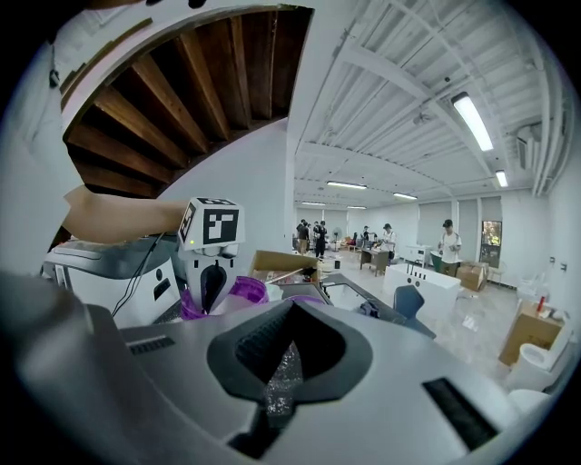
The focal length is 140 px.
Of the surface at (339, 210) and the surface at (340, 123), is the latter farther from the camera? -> Nope
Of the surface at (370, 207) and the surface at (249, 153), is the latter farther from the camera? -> Nope
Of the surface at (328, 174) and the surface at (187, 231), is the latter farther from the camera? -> Nope
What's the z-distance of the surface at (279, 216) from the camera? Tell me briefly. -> The surface at (279, 216) is at a depth of 1.62 m.
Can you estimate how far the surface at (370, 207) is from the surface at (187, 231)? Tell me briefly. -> The distance of the surface at (187, 231) from the surface at (370, 207) is about 5.92 m.
